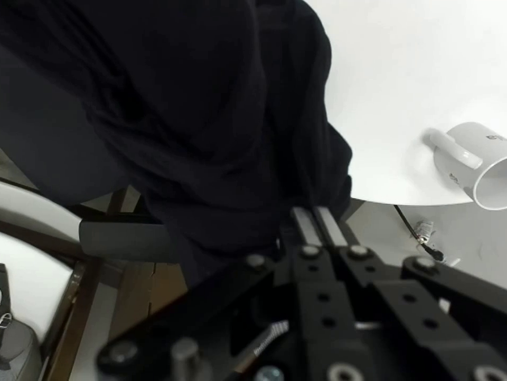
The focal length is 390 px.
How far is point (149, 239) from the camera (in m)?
0.72
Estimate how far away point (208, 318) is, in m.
0.10
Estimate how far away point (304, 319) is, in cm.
9.1
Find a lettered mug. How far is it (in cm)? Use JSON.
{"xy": [499, 181], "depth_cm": 48.8}
